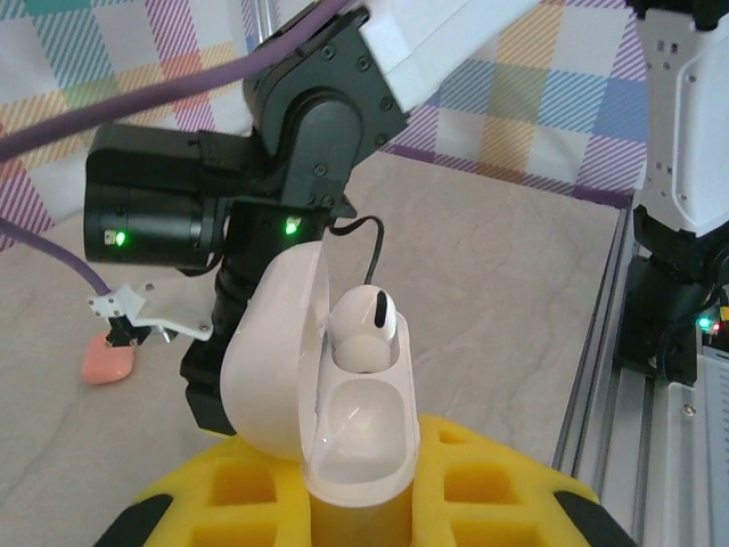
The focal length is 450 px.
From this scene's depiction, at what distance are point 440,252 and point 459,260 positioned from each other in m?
0.03

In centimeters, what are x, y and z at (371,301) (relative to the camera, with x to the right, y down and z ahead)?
(0.3, 0.6, 10.0)

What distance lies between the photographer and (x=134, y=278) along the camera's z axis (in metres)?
0.55

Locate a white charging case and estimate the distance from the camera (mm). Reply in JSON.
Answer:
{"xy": [362, 456], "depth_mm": 72}

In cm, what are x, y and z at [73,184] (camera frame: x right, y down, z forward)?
(-43.1, -13.8, 67.1)

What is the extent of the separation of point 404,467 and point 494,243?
0.57m

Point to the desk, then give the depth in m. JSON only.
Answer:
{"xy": [513, 296], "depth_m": 0.521}

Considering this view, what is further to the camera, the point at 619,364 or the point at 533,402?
the point at 619,364

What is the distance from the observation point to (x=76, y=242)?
2.012 feet

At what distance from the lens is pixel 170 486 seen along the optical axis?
63 millimetres

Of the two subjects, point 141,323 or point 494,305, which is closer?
point 141,323

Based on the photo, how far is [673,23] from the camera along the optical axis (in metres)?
0.28

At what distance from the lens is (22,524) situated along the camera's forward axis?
0.33 m

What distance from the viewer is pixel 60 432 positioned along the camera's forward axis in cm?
38.5

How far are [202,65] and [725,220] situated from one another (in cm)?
81.5

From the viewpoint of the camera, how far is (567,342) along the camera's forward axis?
18.30 inches

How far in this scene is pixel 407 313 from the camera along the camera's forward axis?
0.50m

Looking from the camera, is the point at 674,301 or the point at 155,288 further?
the point at 674,301

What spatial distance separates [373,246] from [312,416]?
0.53 m
